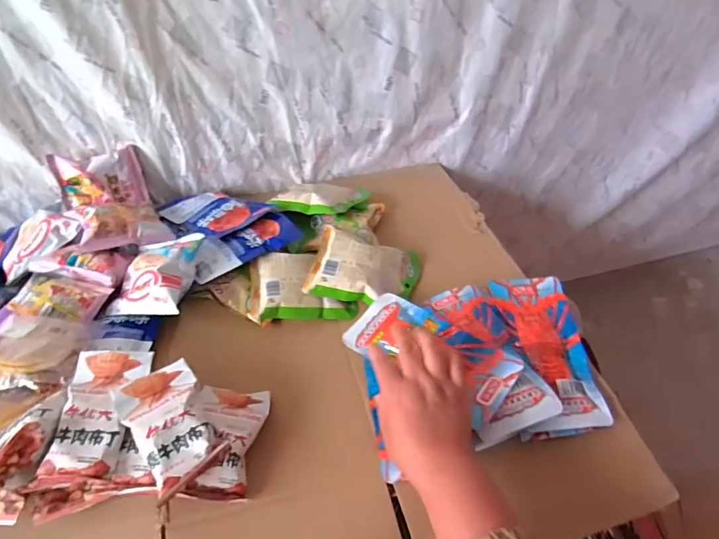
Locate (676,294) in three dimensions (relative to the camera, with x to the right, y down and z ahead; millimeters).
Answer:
(875, 68, 1230)

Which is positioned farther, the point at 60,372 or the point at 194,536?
the point at 60,372

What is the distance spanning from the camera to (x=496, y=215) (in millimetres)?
1010

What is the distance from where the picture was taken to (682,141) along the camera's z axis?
0.959 meters

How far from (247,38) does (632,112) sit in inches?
30.30

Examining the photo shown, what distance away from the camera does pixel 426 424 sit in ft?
1.357

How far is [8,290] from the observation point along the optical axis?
1.997ft

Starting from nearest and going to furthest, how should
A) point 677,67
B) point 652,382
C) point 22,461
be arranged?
1. point 22,461
2. point 677,67
3. point 652,382

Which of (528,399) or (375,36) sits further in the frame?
(375,36)

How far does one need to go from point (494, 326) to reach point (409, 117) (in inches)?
16.17

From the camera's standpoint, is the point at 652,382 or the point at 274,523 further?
the point at 652,382

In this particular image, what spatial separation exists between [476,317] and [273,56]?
47.7 centimetres

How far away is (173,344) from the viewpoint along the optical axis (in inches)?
22.25

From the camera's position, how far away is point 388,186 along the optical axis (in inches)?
32.36

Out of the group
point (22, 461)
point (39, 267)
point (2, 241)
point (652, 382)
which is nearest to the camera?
point (22, 461)

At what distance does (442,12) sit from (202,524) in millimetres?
737

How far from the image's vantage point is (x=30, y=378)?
48.1 centimetres

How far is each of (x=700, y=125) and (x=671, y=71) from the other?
0.159 meters

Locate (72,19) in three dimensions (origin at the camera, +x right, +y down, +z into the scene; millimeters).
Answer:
(-354, -308, 548)

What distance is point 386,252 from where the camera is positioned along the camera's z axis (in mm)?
643

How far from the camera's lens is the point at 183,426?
43.3 cm

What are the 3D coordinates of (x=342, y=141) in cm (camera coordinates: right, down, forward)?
(-3.0, -22.4, 77.9)

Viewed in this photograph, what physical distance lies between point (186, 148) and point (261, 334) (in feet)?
1.104
